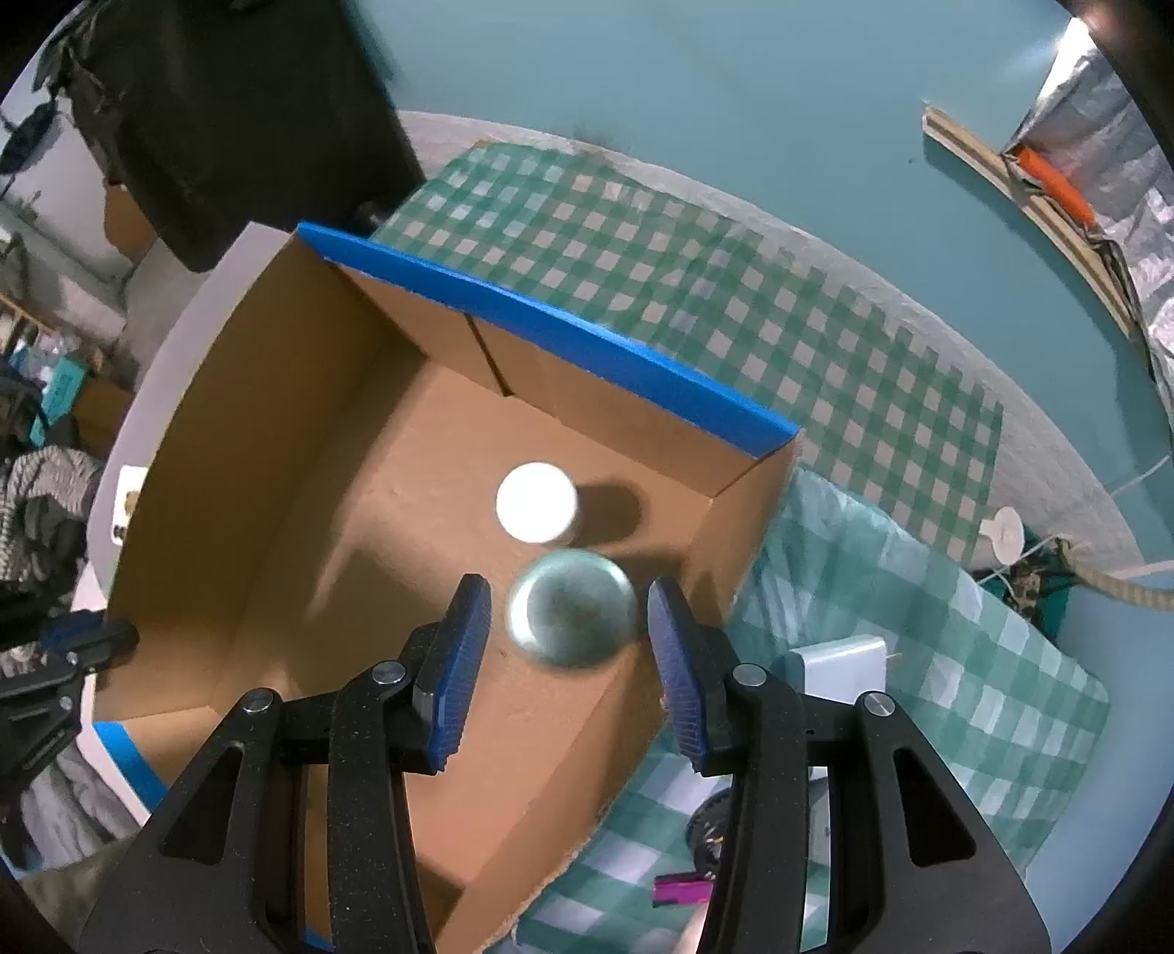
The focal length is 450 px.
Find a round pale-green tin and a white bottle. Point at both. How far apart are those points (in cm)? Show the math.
Round pale-green tin: at (573, 616), depth ≈ 15.5 cm
White bottle: at (535, 503), depth ≈ 17.3 cm
Gap in the image plane ≈ 4.2 cm
Depth gap = 17.3 − 15.5 = 1.8 cm
Total distance = √(gap in the image plane² + depth gap²) = √(4.2² + 1.8²) = 4.6 cm
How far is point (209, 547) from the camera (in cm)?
18.8
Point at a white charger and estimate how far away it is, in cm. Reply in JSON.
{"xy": [843, 672], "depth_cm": 17.3}
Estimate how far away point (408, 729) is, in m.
0.067
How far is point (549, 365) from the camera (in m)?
0.168
